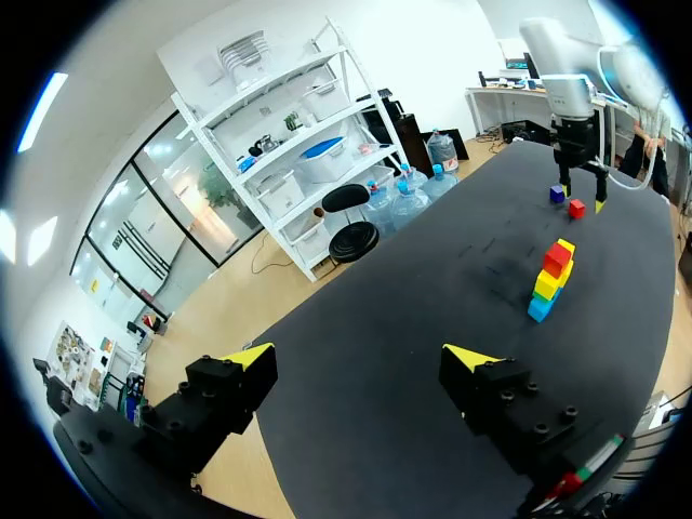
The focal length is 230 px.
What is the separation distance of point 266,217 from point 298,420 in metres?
1.285

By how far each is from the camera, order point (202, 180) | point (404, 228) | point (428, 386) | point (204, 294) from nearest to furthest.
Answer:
1. point (428, 386)
2. point (404, 228)
3. point (202, 180)
4. point (204, 294)

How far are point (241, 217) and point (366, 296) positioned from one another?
3066 millimetres

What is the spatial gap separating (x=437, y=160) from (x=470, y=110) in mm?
1144

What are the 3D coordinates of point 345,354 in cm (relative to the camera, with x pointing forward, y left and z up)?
(39.0, 2.1, -16.3)

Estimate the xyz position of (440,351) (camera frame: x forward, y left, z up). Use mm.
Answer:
(318, -130, -136)

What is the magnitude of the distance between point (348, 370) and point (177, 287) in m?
3.806

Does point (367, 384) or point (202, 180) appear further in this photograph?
point (202, 180)

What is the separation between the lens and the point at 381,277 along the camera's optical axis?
480 mm

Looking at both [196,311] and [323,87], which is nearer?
[323,87]

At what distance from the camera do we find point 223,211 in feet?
8.958

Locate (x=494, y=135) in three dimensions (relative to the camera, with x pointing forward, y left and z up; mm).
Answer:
(2209, -1791, 1672)

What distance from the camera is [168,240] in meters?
2.483

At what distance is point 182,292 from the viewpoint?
290.3 cm

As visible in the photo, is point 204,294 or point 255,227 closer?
point 204,294

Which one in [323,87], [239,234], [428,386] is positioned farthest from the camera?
[239,234]

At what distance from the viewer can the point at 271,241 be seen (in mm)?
2703

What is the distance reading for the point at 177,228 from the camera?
2494 mm

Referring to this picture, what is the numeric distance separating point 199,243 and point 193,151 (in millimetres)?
1332

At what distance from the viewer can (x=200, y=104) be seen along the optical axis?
1085 millimetres

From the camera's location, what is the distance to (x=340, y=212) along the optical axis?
165.2 centimetres

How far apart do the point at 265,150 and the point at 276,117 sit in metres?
0.502

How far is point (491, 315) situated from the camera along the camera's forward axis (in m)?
0.315
